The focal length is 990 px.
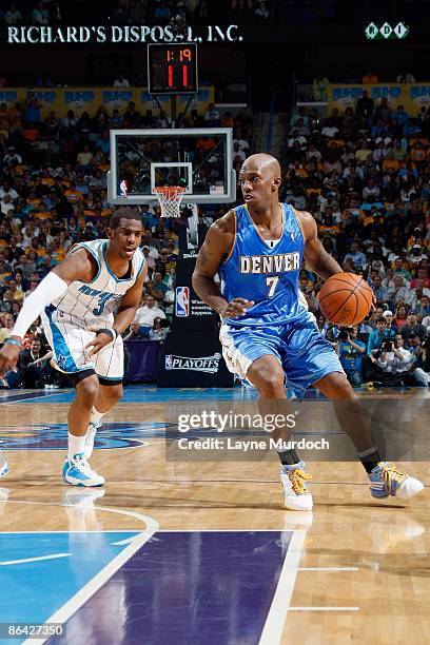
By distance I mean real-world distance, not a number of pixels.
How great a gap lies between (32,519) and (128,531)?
2.16ft

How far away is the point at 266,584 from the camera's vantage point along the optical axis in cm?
406

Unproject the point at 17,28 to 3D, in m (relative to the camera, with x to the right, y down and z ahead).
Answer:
(-4.63, -6.88, 23.11)

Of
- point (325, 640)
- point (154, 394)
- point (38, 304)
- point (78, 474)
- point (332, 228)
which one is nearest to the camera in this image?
point (325, 640)

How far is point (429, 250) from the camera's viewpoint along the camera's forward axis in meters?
19.9

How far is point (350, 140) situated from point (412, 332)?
8.58m

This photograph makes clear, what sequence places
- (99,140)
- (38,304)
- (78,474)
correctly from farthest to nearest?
1. (99,140)
2. (78,474)
3. (38,304)

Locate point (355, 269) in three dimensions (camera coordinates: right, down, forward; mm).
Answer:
(2691, -1018, 18859)

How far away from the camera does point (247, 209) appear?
20.6 ft

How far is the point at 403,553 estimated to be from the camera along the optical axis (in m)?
4.63

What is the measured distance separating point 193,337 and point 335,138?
358 inches

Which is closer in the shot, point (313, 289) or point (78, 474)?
point (78, 474)

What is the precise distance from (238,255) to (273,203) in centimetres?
41

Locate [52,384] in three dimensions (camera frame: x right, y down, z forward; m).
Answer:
(-2.96, 1.12, 17.92)

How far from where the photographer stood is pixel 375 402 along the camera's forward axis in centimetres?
1361

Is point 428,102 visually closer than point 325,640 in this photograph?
No

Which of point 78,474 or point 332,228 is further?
point 332,228

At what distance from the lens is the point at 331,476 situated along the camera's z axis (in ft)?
23.7

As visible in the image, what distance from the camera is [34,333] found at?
17688mm

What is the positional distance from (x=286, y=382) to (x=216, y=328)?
10.4m

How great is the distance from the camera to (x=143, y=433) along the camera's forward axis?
1016cm

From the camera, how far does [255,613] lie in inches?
143

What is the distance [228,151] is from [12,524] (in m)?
11.6
